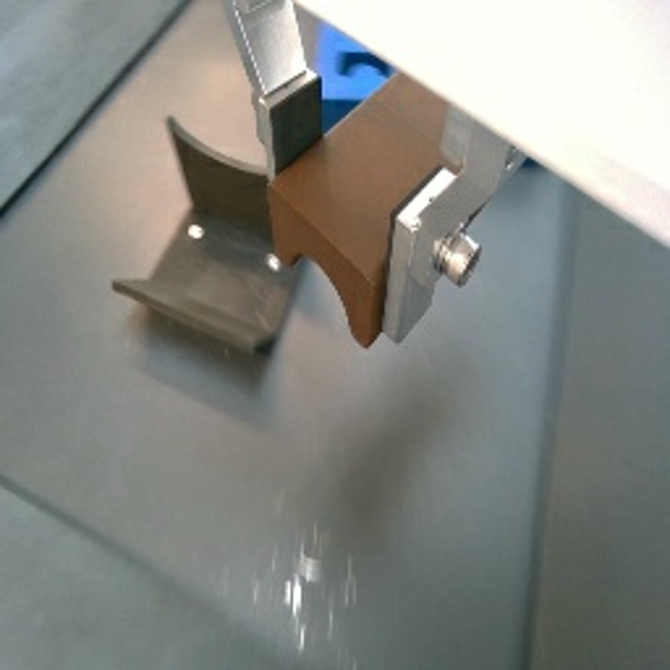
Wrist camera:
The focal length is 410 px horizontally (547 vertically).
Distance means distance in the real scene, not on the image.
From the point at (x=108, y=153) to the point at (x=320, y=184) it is 38 cm.
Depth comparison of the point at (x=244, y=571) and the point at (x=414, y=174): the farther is the point at (x=244, y=571).
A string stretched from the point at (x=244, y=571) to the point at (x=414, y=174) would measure 21 cm.
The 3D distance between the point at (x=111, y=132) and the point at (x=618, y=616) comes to 52 cm.
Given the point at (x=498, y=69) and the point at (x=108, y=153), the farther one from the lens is the point at (x=108, y=153).
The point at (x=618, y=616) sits 21 cm from the camera.
